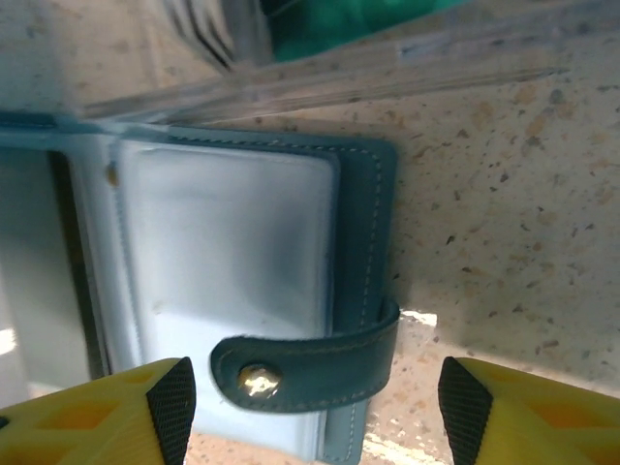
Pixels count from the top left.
- how far between the snap strap near [320, 363] and pixel [113, 217]
Use m. Number only.
= 0.07
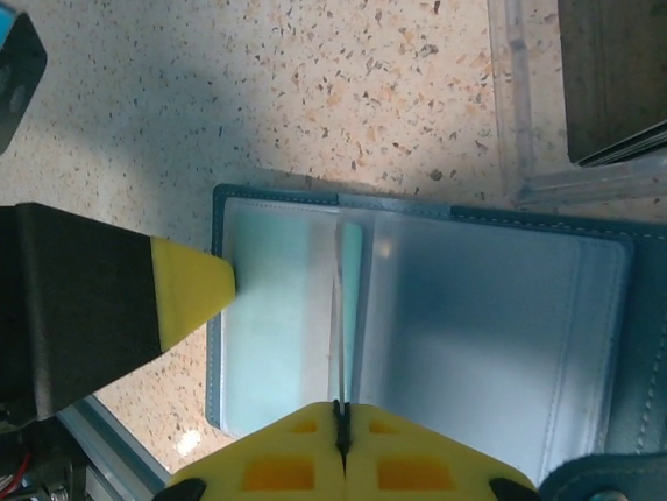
- how far between pixel [116, 382] and the card holder near [489, 338]
Use m. Number only.
= 0.24
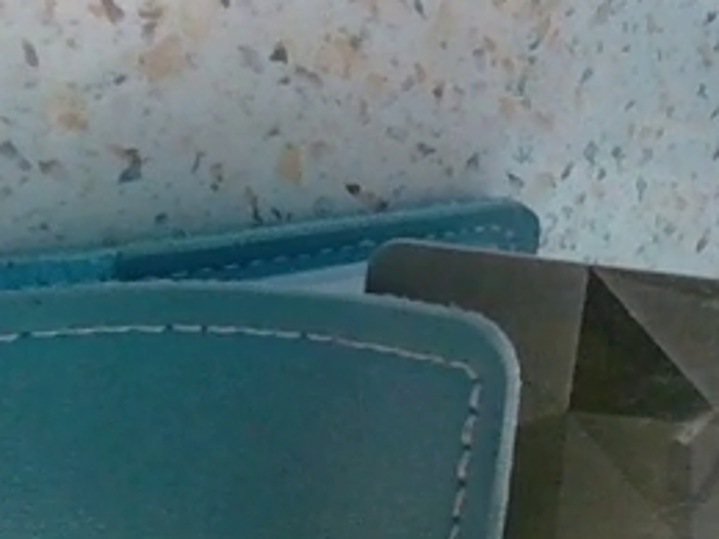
- how far between the card holder near [134, 493] and pixel [684, 37]
Use m. Number only.
= 0.11
